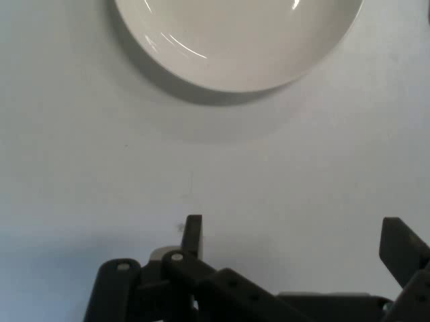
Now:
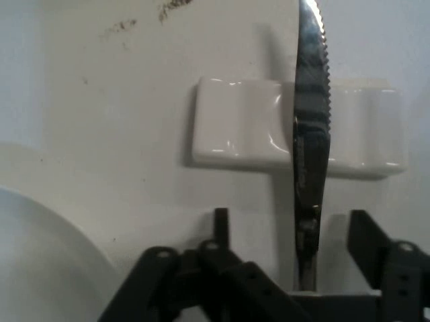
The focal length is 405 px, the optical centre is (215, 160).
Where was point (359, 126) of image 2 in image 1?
out of view
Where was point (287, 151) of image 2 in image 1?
out of view
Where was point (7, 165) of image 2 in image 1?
out of view
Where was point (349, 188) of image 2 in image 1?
out of view
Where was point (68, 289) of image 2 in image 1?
out of view
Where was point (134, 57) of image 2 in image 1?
out of view
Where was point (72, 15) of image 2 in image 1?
out of view
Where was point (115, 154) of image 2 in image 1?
out of view
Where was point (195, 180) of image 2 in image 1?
out of view
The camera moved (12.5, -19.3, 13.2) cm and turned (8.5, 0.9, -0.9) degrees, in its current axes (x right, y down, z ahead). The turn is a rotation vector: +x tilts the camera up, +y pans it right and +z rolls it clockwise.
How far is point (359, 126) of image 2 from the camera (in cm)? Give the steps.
In image 1: out of view, so can't triangulate
Estimated depth ≈ 19.9 cm
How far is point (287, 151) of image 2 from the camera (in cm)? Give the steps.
In image 1: out of view, so can't triangulate
Estimated depth ≈ 19.6 cm
